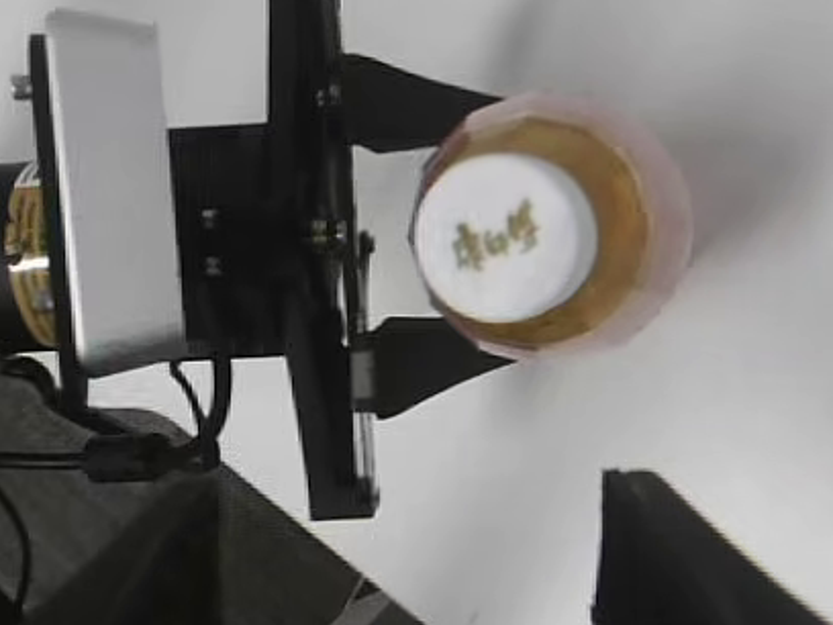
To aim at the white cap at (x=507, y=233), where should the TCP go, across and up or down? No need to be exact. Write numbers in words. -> Right: two centimetres; up: one centimetre.
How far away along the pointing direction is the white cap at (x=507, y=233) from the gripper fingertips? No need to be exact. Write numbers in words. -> Eight centimetres.
